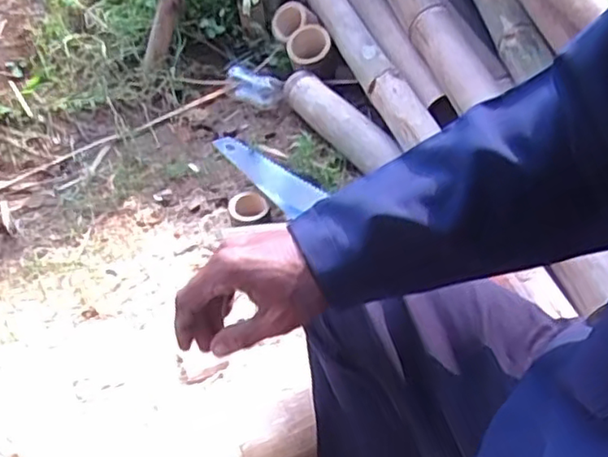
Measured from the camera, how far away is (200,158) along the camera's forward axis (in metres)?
1.087

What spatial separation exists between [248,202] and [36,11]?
64.2cm

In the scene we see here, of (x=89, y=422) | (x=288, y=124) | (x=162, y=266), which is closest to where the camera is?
(x=89, y=422)

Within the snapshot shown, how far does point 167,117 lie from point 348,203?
78.6 cm

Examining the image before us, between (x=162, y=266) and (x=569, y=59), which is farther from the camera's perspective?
(x=162, y=266)

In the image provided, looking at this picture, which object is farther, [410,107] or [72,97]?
[72,97]

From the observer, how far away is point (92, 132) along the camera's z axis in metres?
1.137

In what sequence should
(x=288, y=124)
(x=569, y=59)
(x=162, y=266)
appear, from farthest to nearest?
1. (x=288, y=124)
2. (x=162, y=266)
3. (x=569, y=59)

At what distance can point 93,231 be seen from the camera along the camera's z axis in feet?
3.224

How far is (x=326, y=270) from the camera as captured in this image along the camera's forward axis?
16.97 inches

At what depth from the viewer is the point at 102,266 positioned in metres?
0.931

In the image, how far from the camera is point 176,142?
1.122m

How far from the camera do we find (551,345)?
1.593ft

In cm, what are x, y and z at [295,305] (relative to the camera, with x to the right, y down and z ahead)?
(-0.6, 5.3, 43.3)

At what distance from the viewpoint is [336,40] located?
3.702ft

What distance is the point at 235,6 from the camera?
1246 mm

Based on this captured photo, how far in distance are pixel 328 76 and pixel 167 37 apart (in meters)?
0.301

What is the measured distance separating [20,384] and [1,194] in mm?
388

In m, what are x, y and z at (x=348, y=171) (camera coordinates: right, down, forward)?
(0.072, -0.090, 1.035)

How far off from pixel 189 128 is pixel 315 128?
0.224m

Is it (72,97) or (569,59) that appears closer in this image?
(569,59)

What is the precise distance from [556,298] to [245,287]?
43.4cm

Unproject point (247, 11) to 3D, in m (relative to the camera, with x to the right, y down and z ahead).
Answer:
(-0.105, -0.399, 1.203)
